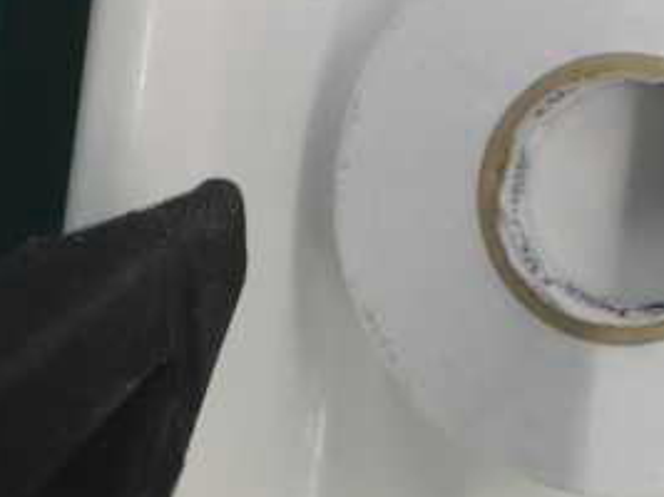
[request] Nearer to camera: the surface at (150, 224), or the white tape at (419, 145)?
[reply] the surface at (150, 224)
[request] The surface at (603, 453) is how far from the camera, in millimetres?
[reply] 200mm
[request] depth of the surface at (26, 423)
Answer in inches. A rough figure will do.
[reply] 4in
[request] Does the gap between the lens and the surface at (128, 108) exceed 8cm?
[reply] yes
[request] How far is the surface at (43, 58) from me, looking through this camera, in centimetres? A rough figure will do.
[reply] 24cm
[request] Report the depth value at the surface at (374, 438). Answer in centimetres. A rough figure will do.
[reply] 22cm
